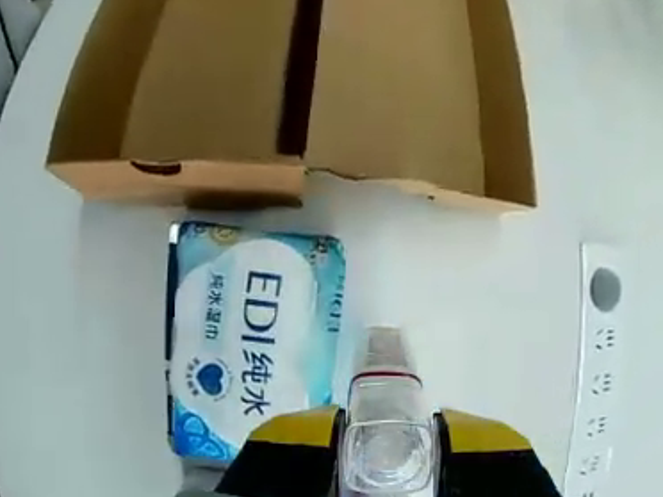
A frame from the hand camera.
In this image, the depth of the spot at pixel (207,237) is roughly 20.1 cm.
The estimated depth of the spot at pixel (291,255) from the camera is 19.7 cm.
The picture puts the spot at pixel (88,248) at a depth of 24.7 cm.
